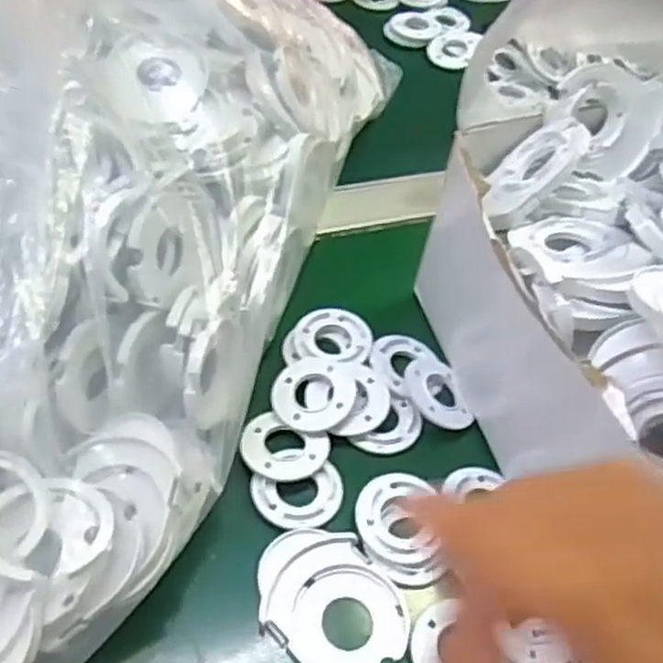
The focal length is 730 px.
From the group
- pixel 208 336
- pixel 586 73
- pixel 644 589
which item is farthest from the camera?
pixel 586 73

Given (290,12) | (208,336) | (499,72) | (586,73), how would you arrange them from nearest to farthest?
(208,336) → (586,73) → (290,12) → (499,72)

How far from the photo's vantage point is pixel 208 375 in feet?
1.154

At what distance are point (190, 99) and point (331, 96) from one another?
0.129 meters

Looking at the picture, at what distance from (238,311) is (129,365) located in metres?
0.064

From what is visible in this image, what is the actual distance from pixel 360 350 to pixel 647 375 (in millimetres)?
164

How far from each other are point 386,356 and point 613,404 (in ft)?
0.531

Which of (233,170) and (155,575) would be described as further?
(233,170)

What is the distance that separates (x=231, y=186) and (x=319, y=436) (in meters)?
0.134

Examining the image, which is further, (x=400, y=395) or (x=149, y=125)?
(x=400, y=395)

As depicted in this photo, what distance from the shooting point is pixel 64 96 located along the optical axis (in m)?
0.305

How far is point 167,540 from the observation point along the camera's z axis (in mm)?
297

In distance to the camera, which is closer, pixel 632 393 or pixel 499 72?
pixel 632 393

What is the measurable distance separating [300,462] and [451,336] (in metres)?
0.119

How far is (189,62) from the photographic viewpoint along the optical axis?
1.256 ft

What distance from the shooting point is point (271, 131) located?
408 millimetres

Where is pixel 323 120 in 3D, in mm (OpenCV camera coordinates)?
(-5, -129, 444)

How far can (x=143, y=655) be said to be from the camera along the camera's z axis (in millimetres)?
334

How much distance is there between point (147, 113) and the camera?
1.134ft

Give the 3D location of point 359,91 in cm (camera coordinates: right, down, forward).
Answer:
(1.9, -16.6, 50.7)

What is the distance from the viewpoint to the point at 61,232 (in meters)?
0.287

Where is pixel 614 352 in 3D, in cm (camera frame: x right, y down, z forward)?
(11.1, 0.8, 28.7)

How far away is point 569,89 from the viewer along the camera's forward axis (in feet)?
1.186
